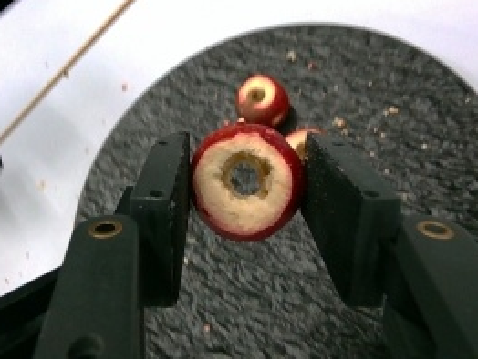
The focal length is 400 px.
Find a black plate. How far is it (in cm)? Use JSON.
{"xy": [261, 308], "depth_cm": 17.0}
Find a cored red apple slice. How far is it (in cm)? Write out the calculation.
Position in the image: (245, 217)
Opposite edges: (248, 123), (248, 239)
Apparent size = 239 - 123 = 116 px
Physical size ≈ 2.6 cm
Distance = focal length · physical size / apparent size = 400 · 2.6 / 116 = 9.0 cm
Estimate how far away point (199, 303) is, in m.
0.18
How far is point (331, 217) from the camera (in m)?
0.08
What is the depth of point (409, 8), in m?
0.24
